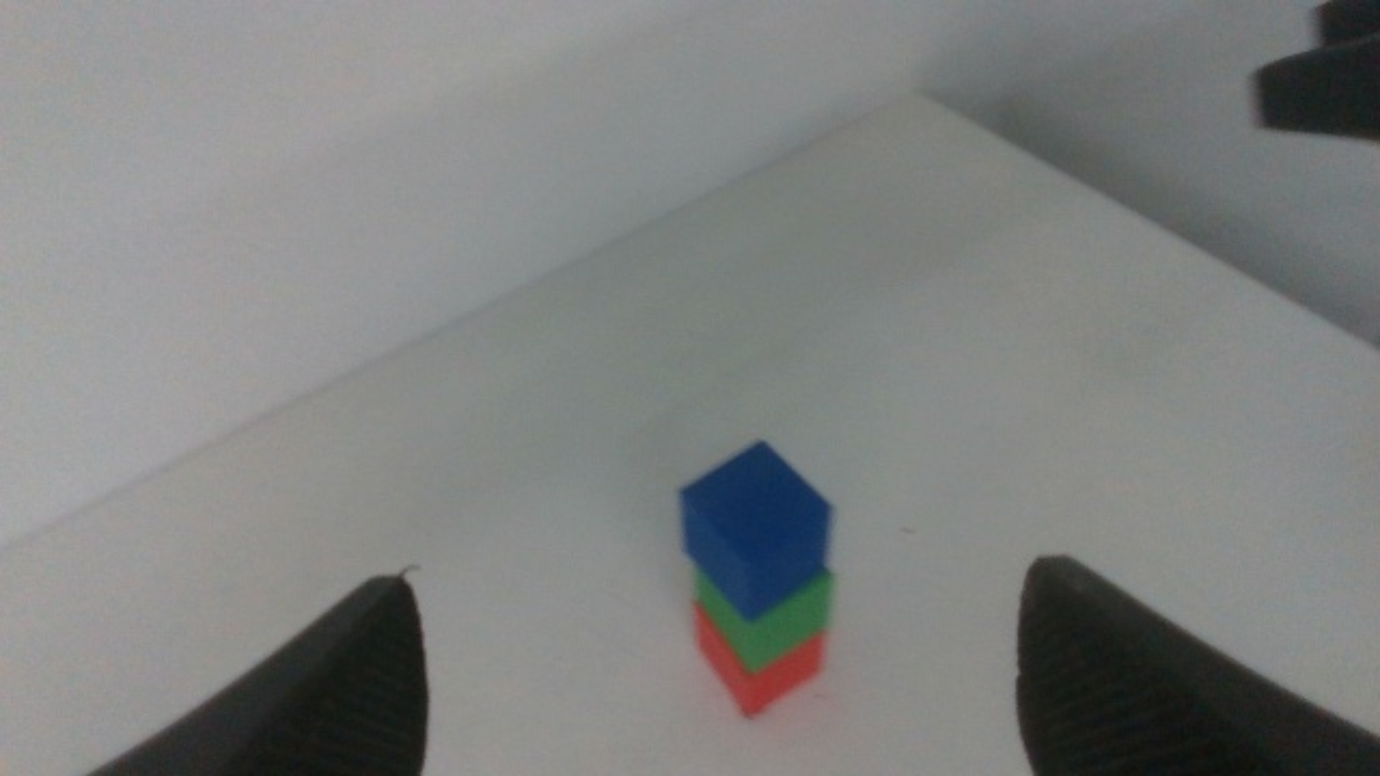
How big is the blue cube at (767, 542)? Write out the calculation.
Physical span ≈ 6.6 cm
Opposite edges: (713, 471), (801, 585)
Apparent span = √((801 − 713)² + (585 − 471)²) = 144 px
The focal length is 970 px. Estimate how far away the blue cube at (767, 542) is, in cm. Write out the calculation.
Depth = focal length × physical span ÷ apparent span = 970 × 6.6 ÷ 144 = 44.5 cm
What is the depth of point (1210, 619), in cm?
53.7
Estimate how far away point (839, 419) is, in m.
0.65
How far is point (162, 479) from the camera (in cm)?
66.1
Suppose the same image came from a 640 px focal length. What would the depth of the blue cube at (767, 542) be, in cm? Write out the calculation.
Depth = focal length × physical span ÷ apparent span = 640 × 6.6 ÷ 144 = 29.3 cm
